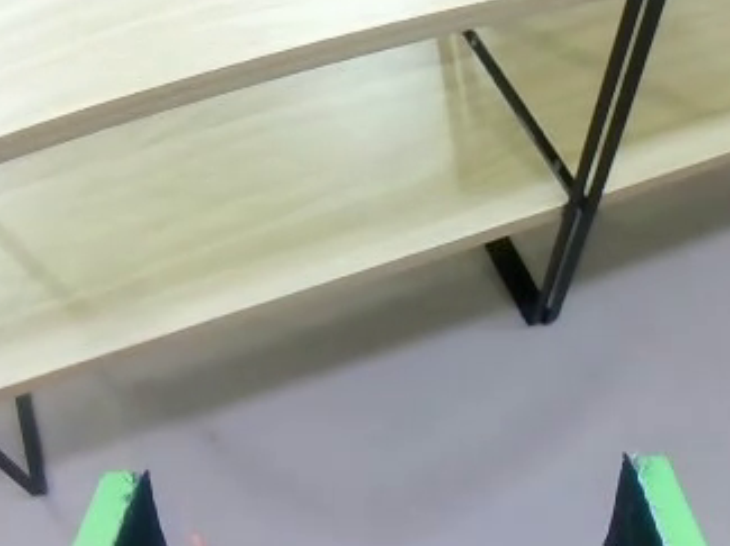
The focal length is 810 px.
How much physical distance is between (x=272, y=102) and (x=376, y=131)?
7.5cm

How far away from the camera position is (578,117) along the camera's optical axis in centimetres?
53.4

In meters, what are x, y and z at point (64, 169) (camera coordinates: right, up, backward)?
(-0.201, 0.069, -0.518)

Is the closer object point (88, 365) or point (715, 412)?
point (88, 365)

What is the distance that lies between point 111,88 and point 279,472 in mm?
344

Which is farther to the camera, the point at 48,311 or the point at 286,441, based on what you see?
the point at 286,441

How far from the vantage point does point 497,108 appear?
21.39 inches

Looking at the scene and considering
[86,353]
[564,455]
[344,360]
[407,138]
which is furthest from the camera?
[344,360]

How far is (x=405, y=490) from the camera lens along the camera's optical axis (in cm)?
56.6

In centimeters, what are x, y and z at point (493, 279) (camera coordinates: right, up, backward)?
(10.3, -0.5, -65.3)

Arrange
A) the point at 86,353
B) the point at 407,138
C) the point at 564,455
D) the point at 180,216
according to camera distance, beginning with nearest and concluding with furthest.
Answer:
1. the point at 86,353
2. the point at 180,216
3. the point at 407,138
4. the point at 564,455

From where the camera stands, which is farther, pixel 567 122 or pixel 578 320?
pixel 578 320

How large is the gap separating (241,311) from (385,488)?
7.39 inches

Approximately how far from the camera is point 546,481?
22.31 inches

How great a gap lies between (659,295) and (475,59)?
24.8 centimetres

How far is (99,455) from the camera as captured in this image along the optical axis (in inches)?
22.88

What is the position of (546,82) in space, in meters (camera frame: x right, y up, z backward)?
(0.127, 0.133, -0.551)

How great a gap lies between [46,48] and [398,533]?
15.48 inches

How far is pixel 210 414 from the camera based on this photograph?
598mm

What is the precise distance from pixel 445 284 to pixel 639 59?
0.982ft

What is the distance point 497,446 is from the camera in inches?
22.87

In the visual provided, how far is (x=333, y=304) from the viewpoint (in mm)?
643

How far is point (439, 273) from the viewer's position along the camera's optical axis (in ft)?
2.152
